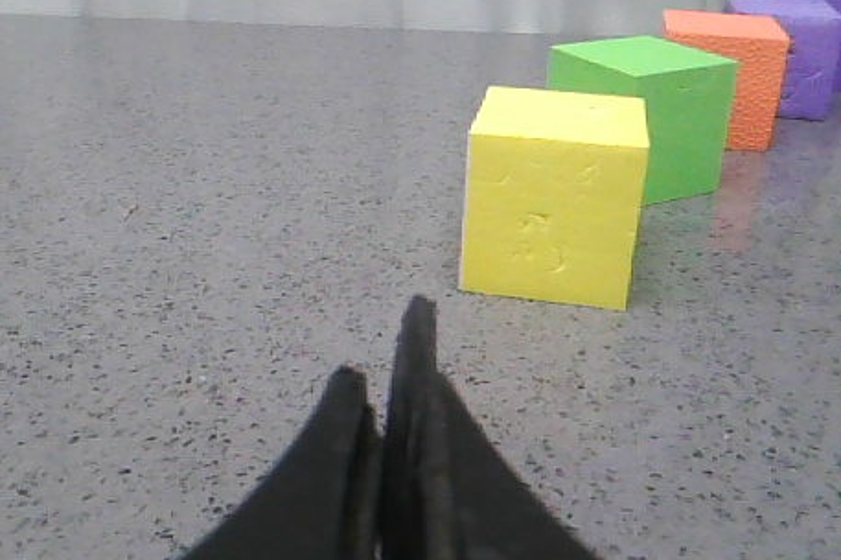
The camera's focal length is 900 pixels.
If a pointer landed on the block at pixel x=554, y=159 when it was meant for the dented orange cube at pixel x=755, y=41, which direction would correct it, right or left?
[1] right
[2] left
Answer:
1
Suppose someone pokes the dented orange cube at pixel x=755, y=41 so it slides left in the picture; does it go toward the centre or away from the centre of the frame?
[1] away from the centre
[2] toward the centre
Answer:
2
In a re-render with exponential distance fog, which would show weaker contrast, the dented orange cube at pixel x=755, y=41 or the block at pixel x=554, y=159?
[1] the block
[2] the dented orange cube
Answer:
2
